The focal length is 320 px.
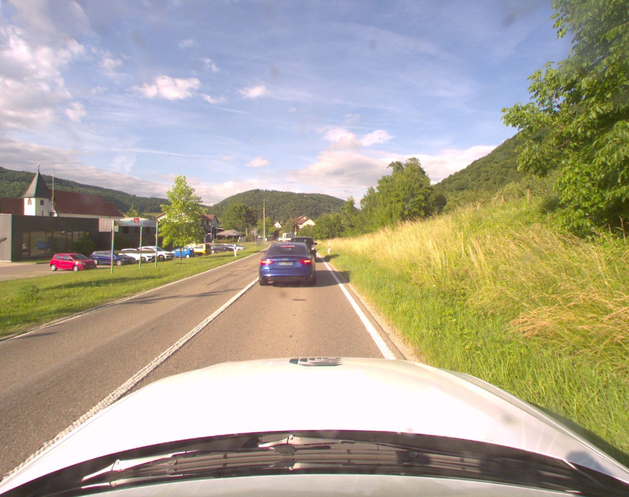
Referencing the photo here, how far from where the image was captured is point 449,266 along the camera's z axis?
29.4ft

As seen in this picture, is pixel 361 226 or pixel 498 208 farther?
pixel 361 226

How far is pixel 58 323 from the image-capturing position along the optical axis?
5.88 metres

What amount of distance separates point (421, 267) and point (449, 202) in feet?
245

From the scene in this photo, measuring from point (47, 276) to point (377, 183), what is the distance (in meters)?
34.2

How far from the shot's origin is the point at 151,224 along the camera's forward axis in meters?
21.6

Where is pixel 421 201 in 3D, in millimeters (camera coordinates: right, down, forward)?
(11792, -5197, 35193)

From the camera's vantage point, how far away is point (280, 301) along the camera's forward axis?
773cm

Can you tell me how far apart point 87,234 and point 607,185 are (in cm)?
5114

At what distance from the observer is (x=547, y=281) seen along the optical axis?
5253 mm

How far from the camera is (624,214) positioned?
6.52 metres

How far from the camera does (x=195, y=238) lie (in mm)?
30374

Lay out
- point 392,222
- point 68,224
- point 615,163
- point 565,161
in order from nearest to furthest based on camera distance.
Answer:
point 615,163 < point 565,161 < point 392,222 < point 68,224

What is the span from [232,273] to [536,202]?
12.1 metres

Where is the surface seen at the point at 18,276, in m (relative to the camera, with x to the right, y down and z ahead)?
(-22.48, 2.05, 23.93)

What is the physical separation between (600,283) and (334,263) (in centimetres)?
1329

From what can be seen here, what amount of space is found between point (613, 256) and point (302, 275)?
675cm

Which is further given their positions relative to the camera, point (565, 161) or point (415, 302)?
point (565, 161)

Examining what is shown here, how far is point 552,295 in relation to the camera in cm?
450

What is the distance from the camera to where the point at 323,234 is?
66.3 metres

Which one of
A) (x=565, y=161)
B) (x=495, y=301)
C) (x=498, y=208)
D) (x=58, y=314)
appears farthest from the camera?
(x=498, y=208)

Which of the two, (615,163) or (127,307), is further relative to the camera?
(127,307)

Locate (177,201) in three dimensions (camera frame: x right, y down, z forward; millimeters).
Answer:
(-12592, -4264, 28793)
